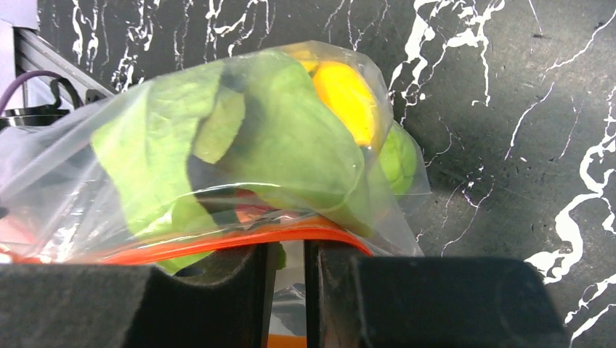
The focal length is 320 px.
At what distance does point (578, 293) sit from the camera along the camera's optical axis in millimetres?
207

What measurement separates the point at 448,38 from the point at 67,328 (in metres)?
0.247

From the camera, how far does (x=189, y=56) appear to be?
1.125ft

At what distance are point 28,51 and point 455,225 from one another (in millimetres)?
708

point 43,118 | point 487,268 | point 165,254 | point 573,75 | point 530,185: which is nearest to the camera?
point 487,268

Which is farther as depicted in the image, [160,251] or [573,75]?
[573,75]

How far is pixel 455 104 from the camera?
0.729ft

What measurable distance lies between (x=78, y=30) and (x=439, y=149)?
0.509 m

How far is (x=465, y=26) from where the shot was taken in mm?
210

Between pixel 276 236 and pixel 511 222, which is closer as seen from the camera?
pixel 276 236

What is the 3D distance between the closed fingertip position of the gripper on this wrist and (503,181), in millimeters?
159

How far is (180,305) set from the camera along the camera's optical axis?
0.147ft

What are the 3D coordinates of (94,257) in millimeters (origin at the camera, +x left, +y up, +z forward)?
(68, -26, 99)

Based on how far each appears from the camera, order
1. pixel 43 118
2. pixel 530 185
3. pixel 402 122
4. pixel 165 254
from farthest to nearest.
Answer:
1. pixel 43 118
2. pixel 402 122
3. pixel 530 185
4. pixel 165 254

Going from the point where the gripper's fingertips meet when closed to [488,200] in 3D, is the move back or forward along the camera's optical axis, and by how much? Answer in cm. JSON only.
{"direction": "forward", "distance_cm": 7.4}

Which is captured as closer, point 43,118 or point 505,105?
point 505,105

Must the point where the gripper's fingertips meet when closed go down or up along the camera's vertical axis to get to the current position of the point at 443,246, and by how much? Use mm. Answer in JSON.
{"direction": "down", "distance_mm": 38}

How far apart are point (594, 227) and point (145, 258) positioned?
0.251m

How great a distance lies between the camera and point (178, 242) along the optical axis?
9.6 centimetres

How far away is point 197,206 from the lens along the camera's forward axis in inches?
3.88

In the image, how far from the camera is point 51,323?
0.030m

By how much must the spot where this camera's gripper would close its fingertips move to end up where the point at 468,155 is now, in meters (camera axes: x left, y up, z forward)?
(-0.123, 0.033, 0.075)

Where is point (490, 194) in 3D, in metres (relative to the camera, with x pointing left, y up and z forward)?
(-0.129, -0.012, 0.222)

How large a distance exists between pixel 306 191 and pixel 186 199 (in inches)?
1.48

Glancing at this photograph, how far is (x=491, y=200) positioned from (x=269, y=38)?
9.01 inches

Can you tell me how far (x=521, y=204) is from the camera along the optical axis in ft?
0.702

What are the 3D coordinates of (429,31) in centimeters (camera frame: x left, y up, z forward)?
(-8.6, 10.3, 22.1)
